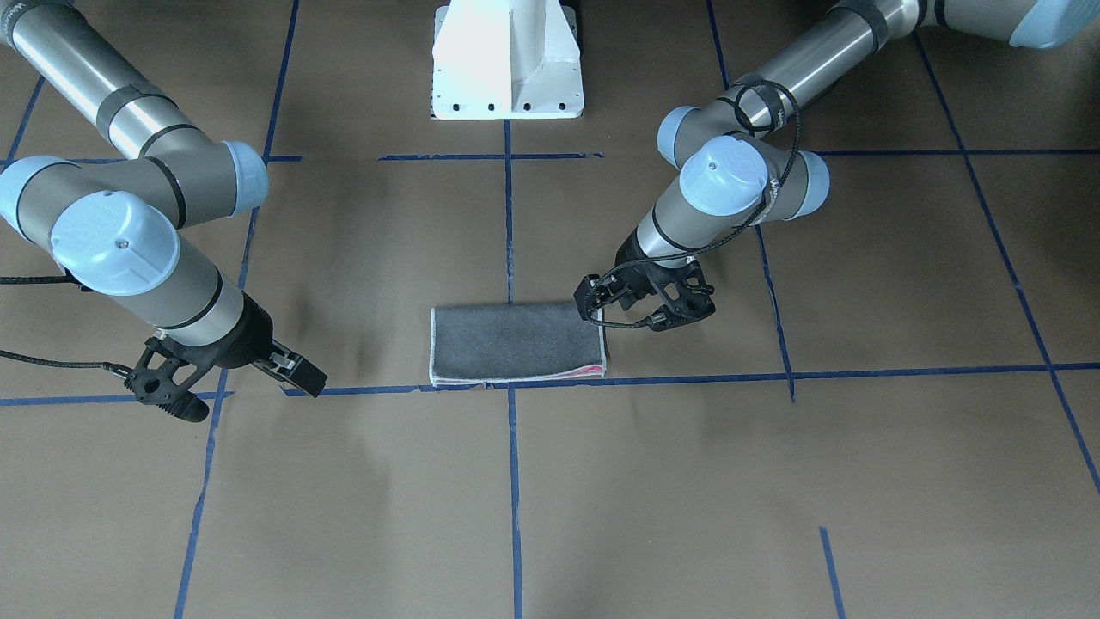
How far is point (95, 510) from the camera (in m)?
0.750
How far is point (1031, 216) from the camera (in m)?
0.998
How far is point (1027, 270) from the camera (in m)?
0.954
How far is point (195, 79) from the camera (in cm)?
102.9
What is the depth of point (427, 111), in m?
1.025
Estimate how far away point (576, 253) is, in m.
0.927
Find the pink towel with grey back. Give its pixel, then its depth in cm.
(471, 344), 84.6 cm
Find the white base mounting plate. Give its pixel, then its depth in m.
(491, 58), 0.999 m
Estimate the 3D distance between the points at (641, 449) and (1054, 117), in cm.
100.9
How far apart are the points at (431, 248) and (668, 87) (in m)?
0.525
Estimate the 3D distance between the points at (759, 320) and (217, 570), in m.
0.798
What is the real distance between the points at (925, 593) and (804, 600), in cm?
16.2
